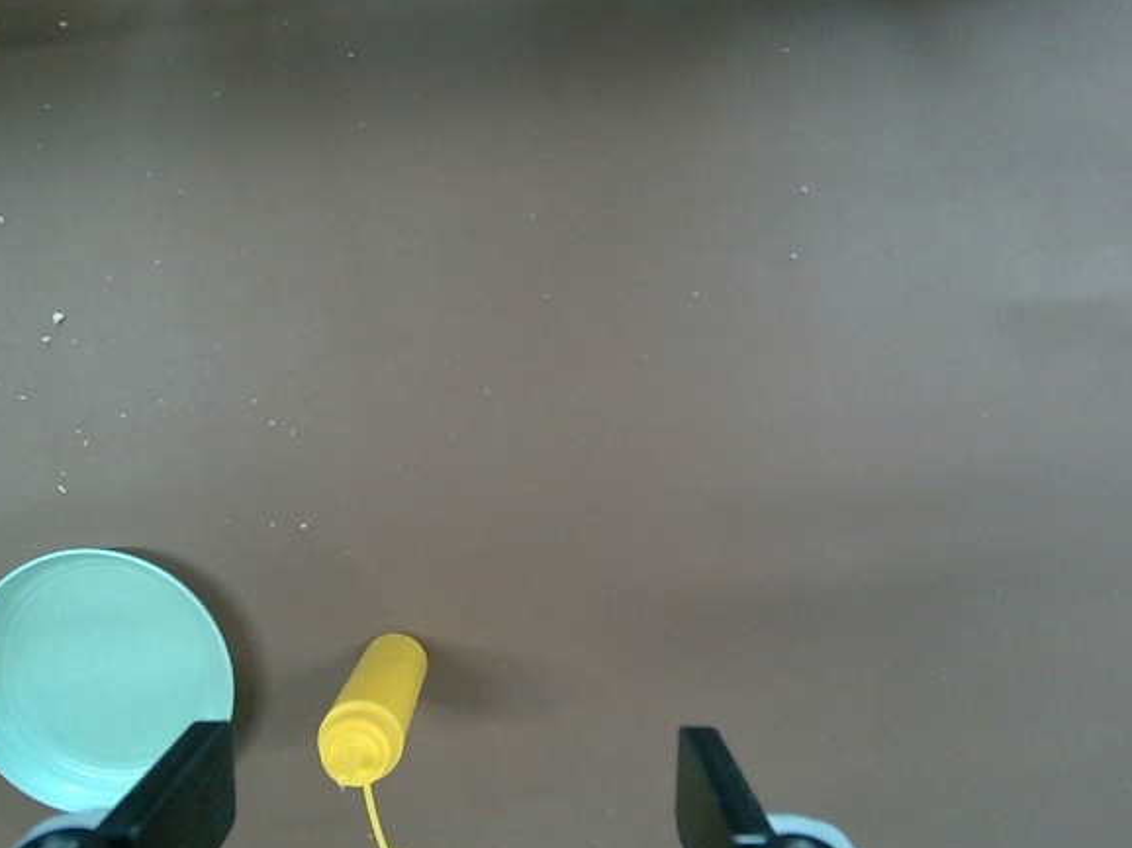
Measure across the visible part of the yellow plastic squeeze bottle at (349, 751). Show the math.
Physical size ~ 4.4 cm
Endpoints: (320, 748), (400, 757)
Size in pixels = sqrt((400 - 320)**2 + (757 - 748)**2) = 81 px
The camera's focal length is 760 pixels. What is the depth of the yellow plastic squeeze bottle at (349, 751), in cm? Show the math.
Depth = focal length * physical size / size in pixels = 760 * 4.4 / 81 = 41.3 cm
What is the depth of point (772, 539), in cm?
54.2
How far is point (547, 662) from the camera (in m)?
0.555
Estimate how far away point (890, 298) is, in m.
0.524
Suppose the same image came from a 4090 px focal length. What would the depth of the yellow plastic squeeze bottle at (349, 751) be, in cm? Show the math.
Depth = focal length * physical size / size in pixels = 4090 * 4.4 / 81 = 222.2 cm
